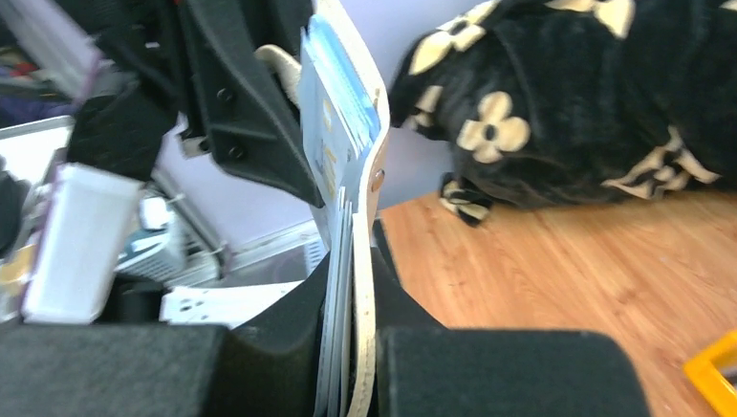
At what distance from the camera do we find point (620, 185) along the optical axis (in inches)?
22.03

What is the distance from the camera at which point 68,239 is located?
317 millimetres

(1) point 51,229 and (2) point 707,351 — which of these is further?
(2) point 707,351

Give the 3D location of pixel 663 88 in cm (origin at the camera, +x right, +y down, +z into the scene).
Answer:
(34.7, -14.1, 47.3)

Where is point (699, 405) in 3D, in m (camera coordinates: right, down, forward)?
(0.355, 0.211, 0.436)

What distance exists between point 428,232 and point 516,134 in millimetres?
241

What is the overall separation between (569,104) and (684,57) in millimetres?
130

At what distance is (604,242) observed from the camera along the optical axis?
60.3 cm

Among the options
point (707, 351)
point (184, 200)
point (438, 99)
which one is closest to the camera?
point (707, 351)

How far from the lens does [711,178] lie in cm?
53.2

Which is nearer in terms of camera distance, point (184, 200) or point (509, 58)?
point (509, 58)

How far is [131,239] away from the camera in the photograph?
0.786 metres

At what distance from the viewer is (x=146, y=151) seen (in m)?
0.283

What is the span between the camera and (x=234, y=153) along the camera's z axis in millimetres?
209

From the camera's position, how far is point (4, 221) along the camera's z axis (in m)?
0.405

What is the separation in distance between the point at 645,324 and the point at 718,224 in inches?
7.96

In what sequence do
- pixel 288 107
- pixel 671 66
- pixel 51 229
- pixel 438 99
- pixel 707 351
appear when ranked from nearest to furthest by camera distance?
pixel 288 107 < pixel 51 229 < pixel 707 351 < pixel 671 66 < pixel 438 99

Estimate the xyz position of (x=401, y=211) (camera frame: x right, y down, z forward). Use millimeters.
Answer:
(61, 6, 770)

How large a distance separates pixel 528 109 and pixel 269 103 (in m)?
0.436

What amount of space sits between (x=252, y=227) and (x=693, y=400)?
2.302 ft

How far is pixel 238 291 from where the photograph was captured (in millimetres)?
464

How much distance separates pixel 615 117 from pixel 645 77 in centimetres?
5.3

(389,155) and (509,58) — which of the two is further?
(389,155)
